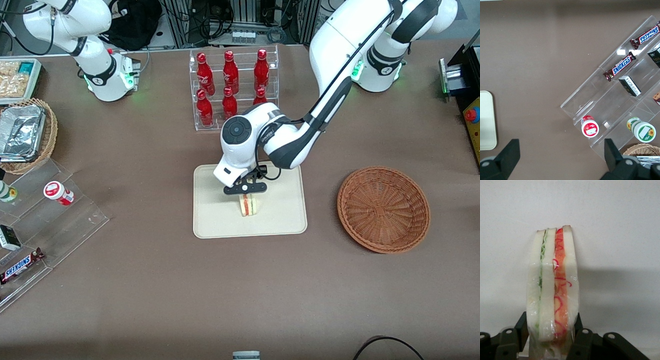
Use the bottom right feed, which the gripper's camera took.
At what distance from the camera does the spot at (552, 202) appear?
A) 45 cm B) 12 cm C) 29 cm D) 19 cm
D) 19 cm
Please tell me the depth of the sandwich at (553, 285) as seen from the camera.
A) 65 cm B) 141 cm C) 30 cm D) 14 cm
D) 14 cm
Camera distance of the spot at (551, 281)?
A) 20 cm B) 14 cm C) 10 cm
B) 14 cm
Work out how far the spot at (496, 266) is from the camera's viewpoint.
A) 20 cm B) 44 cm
A) 20 cm
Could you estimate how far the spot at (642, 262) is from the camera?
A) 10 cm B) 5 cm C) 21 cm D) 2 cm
C) 21 cm
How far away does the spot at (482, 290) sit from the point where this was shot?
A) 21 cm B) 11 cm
A) 21 cm
